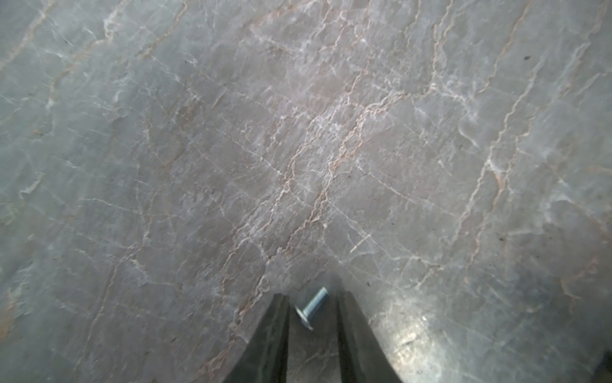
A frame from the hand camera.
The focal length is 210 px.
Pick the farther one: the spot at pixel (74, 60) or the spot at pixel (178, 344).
the spot at pixel (74, 60)
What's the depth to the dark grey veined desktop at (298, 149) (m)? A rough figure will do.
0.11 m
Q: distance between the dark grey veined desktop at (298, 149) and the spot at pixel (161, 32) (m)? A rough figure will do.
0.10 m
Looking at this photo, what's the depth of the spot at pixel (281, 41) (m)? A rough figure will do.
0.11 m
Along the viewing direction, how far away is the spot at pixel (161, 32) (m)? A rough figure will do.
0.12 m
